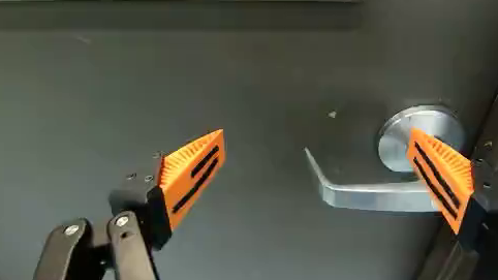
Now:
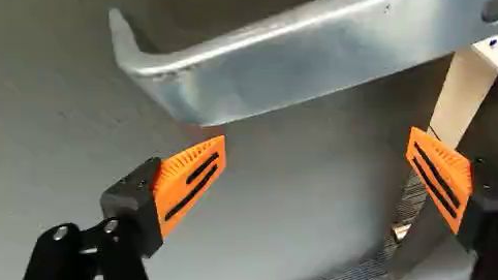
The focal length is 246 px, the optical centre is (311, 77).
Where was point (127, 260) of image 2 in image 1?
on the gripper
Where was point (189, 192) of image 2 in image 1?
on the gripper
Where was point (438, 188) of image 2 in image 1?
on the gripper
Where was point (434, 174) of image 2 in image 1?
on the gripper
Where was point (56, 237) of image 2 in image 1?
on the gripper
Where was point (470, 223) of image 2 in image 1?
on the gripper
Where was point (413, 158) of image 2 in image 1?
on the gripper
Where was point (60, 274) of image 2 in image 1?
on the gripper
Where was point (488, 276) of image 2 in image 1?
on the gripper
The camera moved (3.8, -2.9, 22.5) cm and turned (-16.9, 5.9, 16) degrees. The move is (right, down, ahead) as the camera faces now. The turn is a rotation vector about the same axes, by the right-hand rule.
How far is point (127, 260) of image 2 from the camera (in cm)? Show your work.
Match in image 1: it moves with the camera, so can't triangulate
Depth ≈ 8.8 cm
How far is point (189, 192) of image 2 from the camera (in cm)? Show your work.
Match in image 1: it moves with the camera, so can't triangulate
Depth ≈ 14.2 cm
